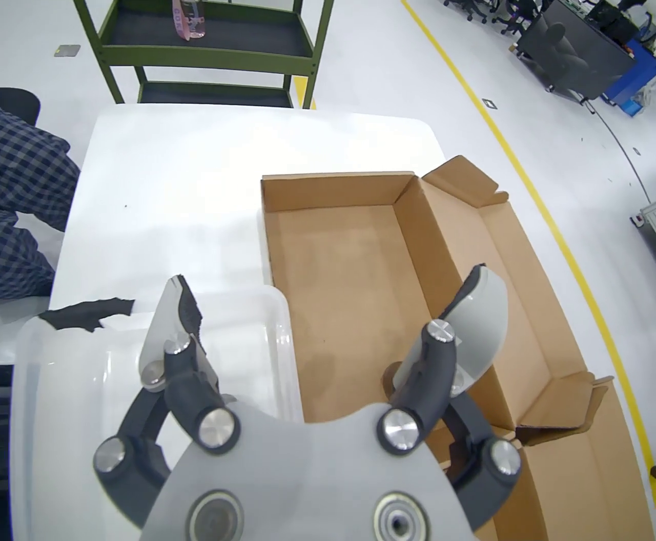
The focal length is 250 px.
The 3D distance between the spot at (99, 487) and the spot at (337, 18) comes to 271.2 cm.
In this image, the depth of the spot at (335, 153) is roughly 40.8 cm.
From where the picture was taken, the spot at (269, 209) is about 33.0 cm away.
The spot at (234, 188) sits deeper in the scene than the spot at (99, 487), by 14.9 cm.
The vector from the spot at (350, 84) to the spot at (335, 153) has a length of 143.9 cm.
In camera coordinates, the spot at (67, 426) has a depth of 20.6 cm.
The distance between the camera and the spot at (350, 84) comes out to 150.2 cm.
The z-distance from the camera to the spot at (337, 18) is 184.0 cm.
